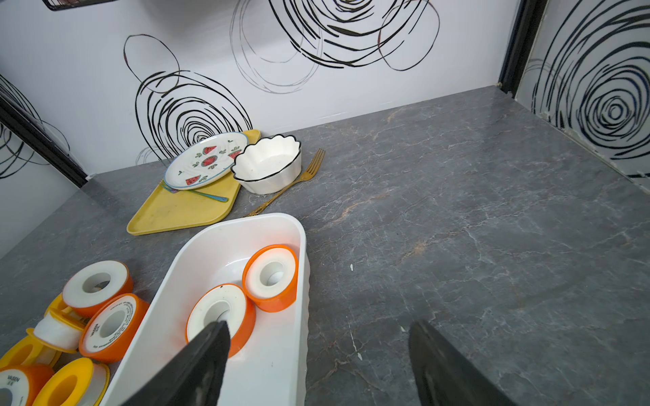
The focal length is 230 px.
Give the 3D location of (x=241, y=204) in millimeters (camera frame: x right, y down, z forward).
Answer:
(-143, 4, 422)

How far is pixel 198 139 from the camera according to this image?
0.641 m

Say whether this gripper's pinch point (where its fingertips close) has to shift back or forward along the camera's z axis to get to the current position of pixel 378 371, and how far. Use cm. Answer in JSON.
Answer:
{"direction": "forward", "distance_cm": 10.9}

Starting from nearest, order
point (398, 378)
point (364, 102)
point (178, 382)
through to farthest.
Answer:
point (178, 382) → point (398, 378) → point (364, 102)

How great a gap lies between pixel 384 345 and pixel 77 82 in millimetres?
853

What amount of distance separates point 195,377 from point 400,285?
22.5 cm

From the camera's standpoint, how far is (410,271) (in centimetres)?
26.0

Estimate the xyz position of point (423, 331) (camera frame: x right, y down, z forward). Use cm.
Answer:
(3.9, 4.5, 8.4)

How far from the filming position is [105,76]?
0.555 m

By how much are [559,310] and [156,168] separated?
0.799 metres

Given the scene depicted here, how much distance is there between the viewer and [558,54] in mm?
404

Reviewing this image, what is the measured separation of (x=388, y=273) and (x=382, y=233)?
2.22 inches

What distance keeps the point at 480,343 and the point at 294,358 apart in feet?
0.545

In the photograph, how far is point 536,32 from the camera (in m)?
0.436

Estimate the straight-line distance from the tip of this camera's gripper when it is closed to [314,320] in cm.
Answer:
16.8

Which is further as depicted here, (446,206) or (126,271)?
(126,271)

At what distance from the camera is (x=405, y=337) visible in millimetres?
217

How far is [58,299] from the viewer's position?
336mm

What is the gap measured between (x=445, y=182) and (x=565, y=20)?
346 mm

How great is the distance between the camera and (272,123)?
60.1 centimetres

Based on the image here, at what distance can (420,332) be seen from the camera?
8.7 cm

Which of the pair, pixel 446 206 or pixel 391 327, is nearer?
pixel 391 327

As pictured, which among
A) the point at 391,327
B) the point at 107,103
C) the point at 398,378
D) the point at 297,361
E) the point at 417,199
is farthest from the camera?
the point at 107,103

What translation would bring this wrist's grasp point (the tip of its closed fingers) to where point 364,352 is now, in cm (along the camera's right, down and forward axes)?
(4.3, 8.3, 12.1)

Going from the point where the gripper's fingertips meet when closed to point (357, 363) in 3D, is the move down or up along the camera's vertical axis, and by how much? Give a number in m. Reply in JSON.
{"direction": "down", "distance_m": 0.089}

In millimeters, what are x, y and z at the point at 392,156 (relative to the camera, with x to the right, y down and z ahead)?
(135, -78, 412)

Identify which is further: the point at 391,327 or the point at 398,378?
the point at 391,327
